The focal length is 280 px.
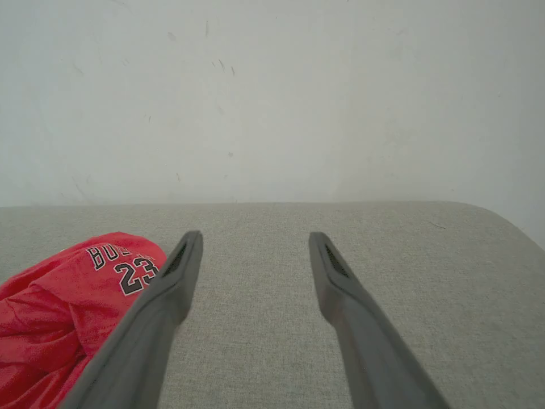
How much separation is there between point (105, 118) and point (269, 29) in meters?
0.363

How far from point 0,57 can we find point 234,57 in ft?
1.539

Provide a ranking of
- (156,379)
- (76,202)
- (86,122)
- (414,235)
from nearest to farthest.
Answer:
(156,379) → (414,235) → (86,122) → (76,202)

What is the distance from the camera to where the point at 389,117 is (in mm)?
501

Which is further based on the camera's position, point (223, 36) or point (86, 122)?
point (86, 122)

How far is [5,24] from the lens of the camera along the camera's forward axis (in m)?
0.464

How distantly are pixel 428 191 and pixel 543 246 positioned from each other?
295 mm

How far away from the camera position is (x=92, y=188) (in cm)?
63.9

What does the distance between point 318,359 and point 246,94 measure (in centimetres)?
43.0

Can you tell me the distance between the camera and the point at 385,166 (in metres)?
0.550

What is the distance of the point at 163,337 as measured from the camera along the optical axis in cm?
7.0

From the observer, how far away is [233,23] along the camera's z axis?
1.451ft

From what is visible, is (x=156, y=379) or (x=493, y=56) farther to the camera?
(x=493, y=56)

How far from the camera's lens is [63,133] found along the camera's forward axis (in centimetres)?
57.0

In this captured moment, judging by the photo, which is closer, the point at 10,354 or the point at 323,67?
the point at 10,354

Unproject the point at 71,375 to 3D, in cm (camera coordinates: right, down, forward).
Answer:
(-14.7, 12.5, 19.3)

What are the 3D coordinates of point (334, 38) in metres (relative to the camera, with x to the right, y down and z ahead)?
(0.097, -0.260, 0.443)

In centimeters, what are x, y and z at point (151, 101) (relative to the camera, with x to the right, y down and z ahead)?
(-23.0, -19.6, 51.9)

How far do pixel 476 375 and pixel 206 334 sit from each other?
211 mm

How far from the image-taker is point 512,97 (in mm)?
466

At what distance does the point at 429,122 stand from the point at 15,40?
0.771m

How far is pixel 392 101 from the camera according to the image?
48.7cm

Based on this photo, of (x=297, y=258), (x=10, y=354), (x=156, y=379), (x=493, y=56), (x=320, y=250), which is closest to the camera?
(x=156, y=379)
